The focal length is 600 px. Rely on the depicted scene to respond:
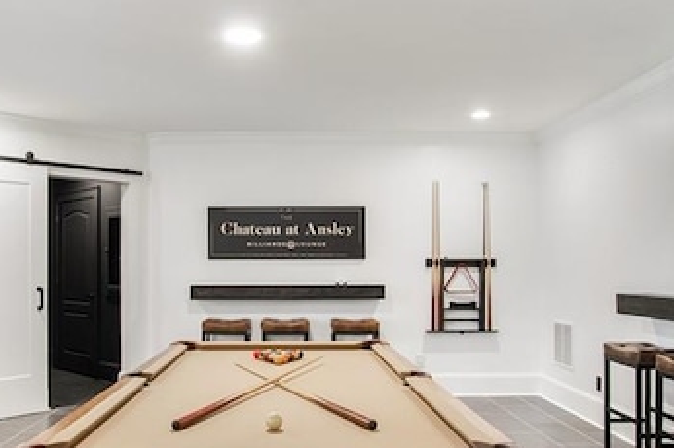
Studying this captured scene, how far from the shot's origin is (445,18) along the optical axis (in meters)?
3.27

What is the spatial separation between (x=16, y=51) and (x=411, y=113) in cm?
309

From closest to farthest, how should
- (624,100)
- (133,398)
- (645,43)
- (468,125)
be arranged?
(133,398), (645,43), (624,100), (468,125)

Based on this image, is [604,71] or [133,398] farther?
[604,71]

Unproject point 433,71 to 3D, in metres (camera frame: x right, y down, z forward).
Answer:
(0.61, -0.99, 4.13)

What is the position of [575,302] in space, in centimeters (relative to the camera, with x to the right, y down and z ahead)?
(202, 69, 533)

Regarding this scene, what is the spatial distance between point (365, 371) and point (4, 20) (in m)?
2.58

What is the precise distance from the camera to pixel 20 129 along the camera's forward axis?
16.5ft

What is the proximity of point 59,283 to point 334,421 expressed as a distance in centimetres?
633

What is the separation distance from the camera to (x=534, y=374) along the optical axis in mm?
5909

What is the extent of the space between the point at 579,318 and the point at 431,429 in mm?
3843

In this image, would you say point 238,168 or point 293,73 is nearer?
point 293,73

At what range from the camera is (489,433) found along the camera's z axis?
1.68m

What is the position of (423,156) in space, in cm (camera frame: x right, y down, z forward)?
(82, -64, 602)

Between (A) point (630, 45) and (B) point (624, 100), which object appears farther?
(B) point (624, 100)

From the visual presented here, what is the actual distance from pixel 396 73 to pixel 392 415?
2.69 metres

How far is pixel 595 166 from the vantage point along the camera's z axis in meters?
5.06

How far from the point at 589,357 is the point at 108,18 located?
14.3ft

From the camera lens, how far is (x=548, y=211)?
19.2 feet

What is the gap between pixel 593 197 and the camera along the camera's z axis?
16.6ft

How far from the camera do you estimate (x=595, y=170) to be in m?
5.05

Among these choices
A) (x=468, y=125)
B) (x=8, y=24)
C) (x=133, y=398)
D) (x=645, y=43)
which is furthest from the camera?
(x=468, y=125)

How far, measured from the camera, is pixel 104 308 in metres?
6.60
